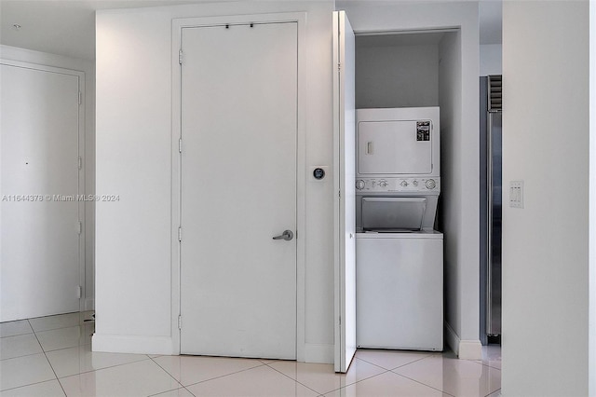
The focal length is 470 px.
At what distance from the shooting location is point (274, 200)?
316 centimetres

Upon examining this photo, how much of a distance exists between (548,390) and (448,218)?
77.6 inches

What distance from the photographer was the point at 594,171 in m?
1.45

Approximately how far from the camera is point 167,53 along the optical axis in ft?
10.7

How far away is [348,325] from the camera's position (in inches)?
117

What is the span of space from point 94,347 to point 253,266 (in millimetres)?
1297

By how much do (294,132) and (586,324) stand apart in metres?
2.09

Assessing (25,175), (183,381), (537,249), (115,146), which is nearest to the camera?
(537,249)

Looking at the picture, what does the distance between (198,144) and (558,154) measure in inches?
89.2

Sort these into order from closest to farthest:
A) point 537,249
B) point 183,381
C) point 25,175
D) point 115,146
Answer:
point 537,249
point 183,381
point 115,146
point 25,175

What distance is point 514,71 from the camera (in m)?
2.06

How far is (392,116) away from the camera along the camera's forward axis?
341 centimetres

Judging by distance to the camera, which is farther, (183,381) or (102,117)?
(102,117)

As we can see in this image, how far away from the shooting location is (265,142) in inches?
124

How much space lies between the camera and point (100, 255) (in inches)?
131

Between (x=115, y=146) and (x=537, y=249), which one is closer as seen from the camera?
(x=537, y=249)

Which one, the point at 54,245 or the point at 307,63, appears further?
the point at 54,245

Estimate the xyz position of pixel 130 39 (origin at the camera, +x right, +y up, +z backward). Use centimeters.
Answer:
(-118, 112, -330)

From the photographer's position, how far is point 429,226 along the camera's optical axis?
369 cm

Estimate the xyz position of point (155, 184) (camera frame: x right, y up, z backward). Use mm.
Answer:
(-1005, 95, -3281)

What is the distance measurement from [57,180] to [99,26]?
1.73 meters

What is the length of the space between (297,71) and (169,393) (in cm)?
213

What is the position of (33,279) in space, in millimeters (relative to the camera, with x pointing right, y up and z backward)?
(-2418, -735, -4258)
